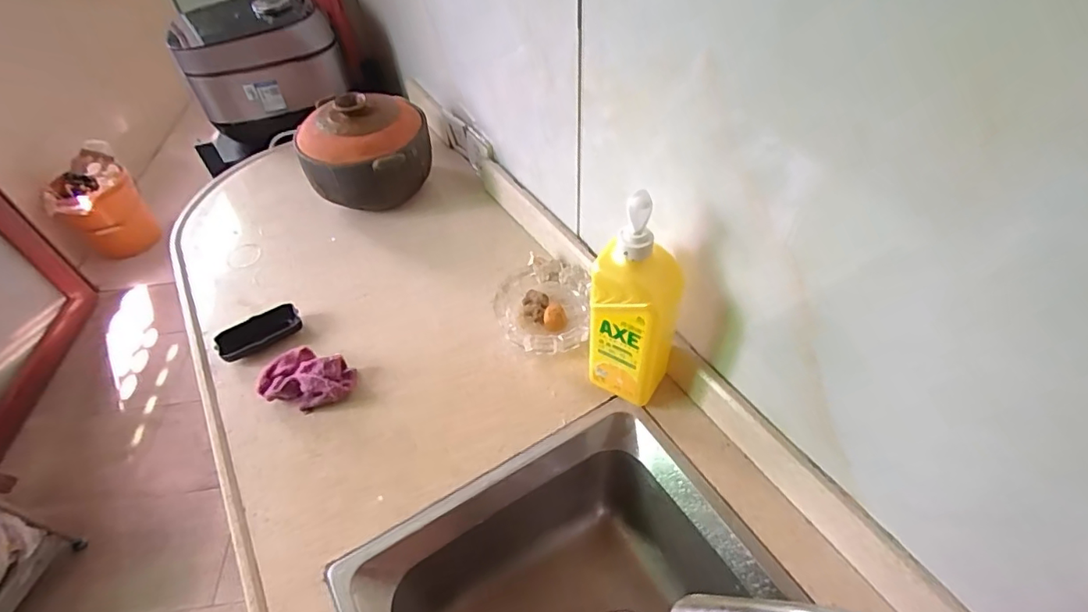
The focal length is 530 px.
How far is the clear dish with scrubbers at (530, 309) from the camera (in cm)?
76.5
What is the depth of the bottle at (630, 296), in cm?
59.3
